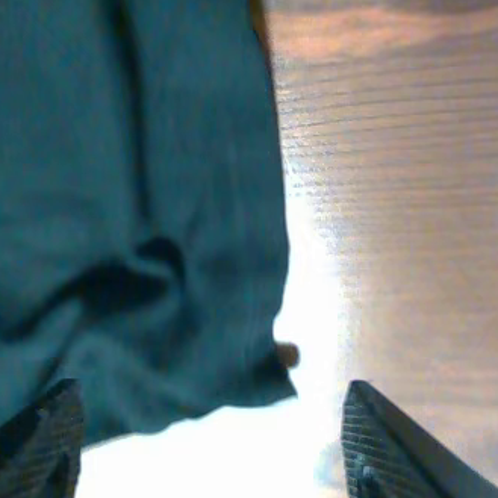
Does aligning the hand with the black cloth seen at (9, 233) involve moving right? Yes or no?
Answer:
no
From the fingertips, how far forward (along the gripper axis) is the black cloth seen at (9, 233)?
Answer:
around 12.4 centimetres
